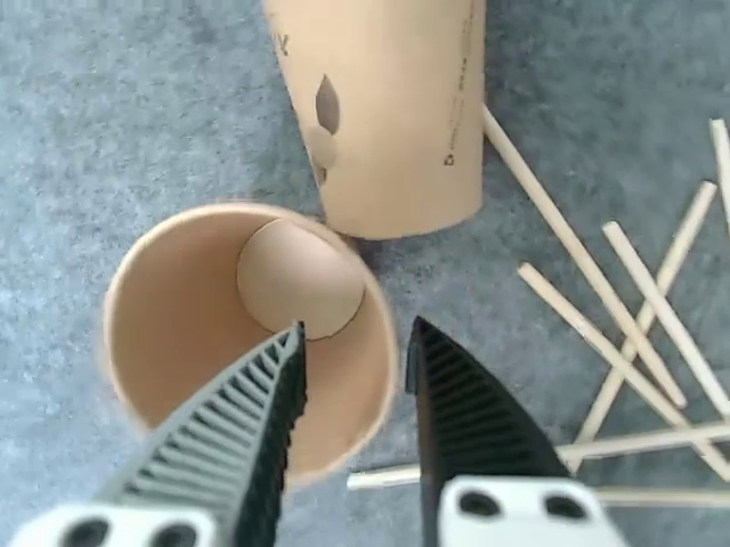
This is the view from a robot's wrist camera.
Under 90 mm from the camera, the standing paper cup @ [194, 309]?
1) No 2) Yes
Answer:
1
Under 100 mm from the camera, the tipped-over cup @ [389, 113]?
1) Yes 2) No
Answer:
2
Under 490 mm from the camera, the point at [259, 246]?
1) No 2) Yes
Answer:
2
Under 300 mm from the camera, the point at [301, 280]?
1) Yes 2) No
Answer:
1
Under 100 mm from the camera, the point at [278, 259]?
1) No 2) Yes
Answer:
1
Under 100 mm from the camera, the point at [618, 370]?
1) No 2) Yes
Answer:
1
